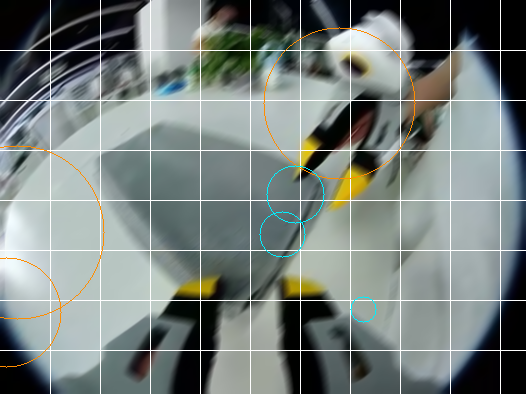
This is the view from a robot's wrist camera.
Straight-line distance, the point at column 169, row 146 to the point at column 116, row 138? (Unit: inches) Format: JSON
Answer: {"result_in": 9.9}
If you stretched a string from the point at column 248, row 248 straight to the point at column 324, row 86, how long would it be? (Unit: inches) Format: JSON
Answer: {"result_in": 46.3}
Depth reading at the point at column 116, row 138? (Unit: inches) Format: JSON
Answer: {"result_in": 12.5}
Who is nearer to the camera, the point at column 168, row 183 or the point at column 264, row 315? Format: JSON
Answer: {"result": "point at column 264, row 315"}
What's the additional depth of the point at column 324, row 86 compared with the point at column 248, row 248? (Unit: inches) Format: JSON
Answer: {"result_in": 29.8}
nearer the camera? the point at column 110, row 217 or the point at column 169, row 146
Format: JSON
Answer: {"result": "point at column 110, row 217"}
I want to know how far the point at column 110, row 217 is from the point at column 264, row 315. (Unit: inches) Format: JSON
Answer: {"result_in": 8.1}
